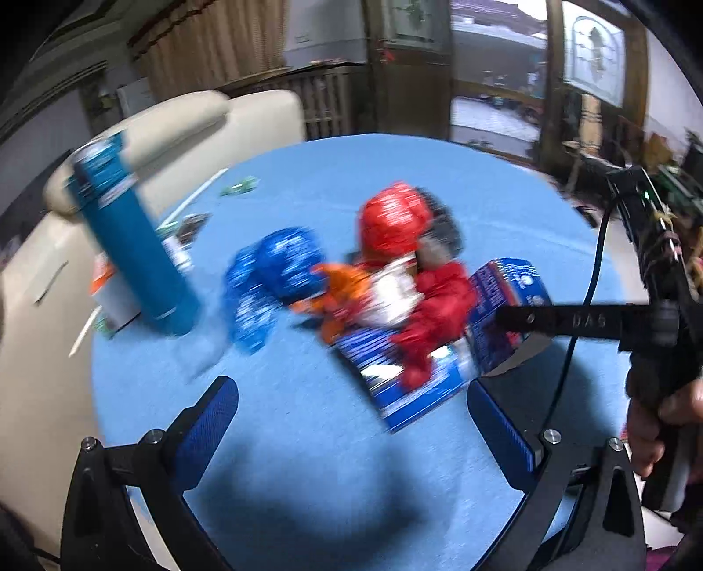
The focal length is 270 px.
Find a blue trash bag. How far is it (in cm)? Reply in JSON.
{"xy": [267, 272], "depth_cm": 26.6}
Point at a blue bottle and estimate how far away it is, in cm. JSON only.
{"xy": [164, 284], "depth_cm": 24.2}
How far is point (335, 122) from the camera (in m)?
1.852
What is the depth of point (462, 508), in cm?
13.8
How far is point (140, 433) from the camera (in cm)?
19.5
